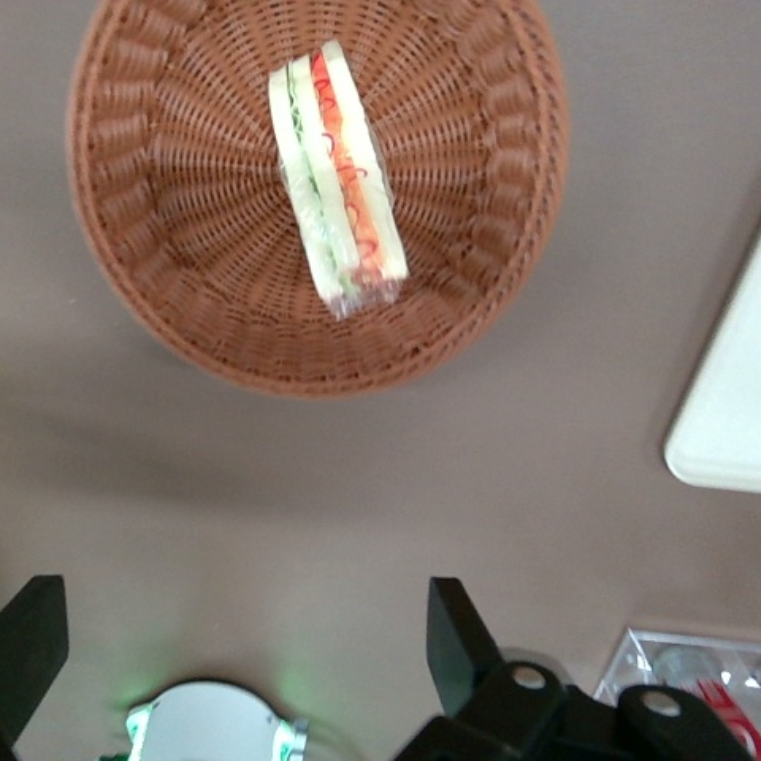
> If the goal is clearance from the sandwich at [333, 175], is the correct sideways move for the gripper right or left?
left
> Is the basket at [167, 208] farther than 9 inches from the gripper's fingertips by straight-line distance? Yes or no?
Yes.
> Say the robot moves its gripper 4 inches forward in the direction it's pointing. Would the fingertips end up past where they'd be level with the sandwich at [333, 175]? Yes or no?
No.
